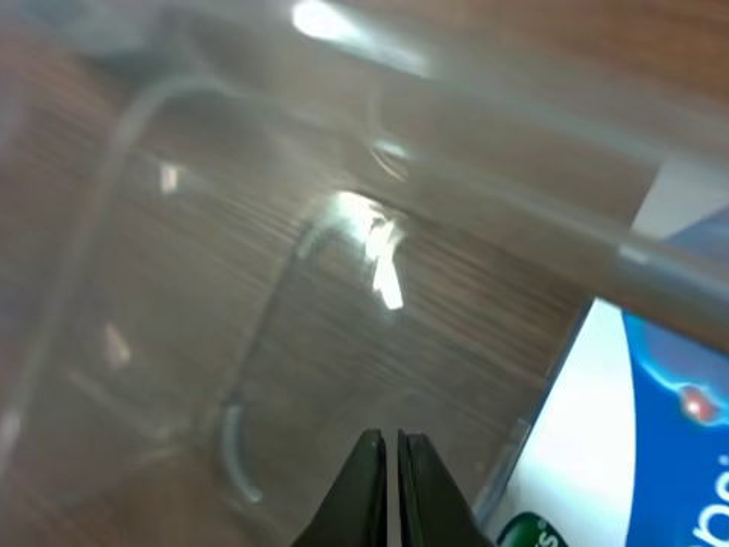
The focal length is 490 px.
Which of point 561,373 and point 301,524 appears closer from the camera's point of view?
point 561,373

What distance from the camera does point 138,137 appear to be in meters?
0.194

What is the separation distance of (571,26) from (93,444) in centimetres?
21.7

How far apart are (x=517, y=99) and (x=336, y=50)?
2.49 inches

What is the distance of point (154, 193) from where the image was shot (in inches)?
7.45

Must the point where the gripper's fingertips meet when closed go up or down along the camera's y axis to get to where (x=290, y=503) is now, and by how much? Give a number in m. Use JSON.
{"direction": "down", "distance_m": 0.039}

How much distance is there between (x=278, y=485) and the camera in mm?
161

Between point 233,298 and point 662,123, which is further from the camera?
point 233,298

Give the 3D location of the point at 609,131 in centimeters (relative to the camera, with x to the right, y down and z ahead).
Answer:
(6.8, -3.9, 13.0)

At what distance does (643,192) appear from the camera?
125 mm

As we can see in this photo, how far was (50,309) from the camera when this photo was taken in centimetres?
20.6

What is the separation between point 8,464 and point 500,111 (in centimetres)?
23.1

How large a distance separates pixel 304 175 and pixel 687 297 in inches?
4.67

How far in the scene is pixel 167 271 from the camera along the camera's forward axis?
18.4 centimetres

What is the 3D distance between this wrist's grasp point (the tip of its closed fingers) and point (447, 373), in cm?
5.1

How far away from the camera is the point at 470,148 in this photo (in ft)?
0.474

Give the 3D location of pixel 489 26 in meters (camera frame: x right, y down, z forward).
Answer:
(0.038, -0.074, 0.145)

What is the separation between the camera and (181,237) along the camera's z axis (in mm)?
183

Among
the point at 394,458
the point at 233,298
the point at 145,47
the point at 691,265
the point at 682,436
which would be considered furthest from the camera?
the point at 145,47

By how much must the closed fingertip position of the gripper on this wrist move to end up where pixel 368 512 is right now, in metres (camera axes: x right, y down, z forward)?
(-0.007, -0.004, -0.032)

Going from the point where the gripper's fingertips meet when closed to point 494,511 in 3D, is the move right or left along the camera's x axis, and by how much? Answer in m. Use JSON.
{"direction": "right", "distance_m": 0.021}

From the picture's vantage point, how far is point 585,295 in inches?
5.07

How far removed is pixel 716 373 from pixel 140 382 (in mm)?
178

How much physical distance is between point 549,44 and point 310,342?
0.115 metres

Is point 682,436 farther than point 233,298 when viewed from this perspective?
No

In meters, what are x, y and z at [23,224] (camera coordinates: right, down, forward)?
(-0.141, -0.021, 0.215)

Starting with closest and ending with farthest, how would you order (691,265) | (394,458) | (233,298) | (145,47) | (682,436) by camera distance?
(682,436) → (691,265) → (394,458) → (233,298) → (145,47)
